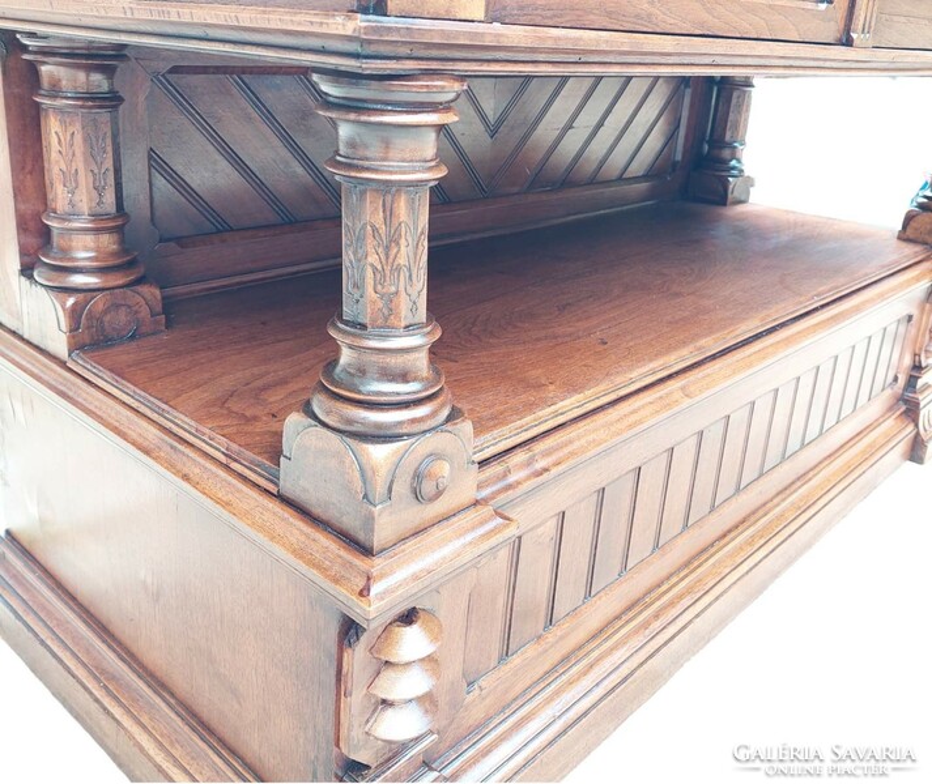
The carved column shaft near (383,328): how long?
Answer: 0.374 m.
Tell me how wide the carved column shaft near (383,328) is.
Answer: 0.084 m.
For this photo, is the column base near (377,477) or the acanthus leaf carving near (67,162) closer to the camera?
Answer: The column base.
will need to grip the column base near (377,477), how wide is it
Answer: 0.092 m.
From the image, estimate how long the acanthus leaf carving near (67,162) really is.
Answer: 0.084 m.
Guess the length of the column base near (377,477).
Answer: 0.158 m.
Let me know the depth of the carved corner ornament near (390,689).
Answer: 1.226 m.
